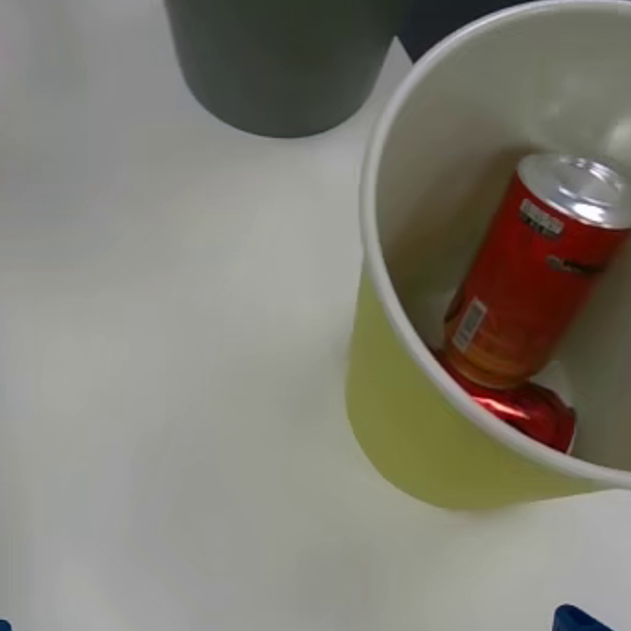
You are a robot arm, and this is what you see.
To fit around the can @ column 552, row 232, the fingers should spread 2.4 inches.
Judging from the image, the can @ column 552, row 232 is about 5.1 inches long.
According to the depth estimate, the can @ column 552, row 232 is 13.8 inches from the camera.
